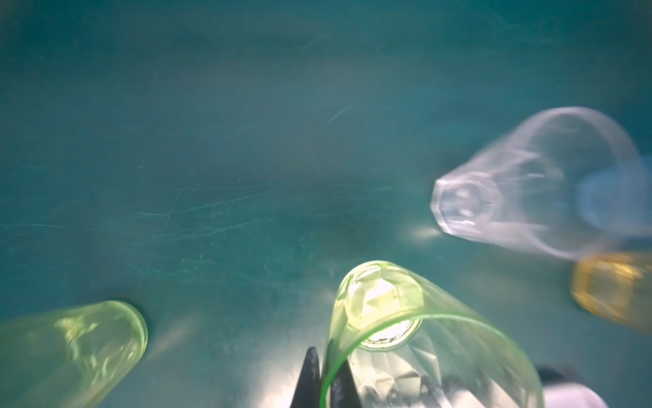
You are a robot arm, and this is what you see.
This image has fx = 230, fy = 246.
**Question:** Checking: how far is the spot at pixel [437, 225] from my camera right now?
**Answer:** 22.3 centimeters

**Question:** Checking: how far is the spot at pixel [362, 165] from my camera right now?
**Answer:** 21.8 centimeters

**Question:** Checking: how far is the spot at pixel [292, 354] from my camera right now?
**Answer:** 20.7 centimeters

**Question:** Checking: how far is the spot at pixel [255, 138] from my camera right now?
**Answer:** 21.0 centimeters

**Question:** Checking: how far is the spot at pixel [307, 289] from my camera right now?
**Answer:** 21.0 centimeters

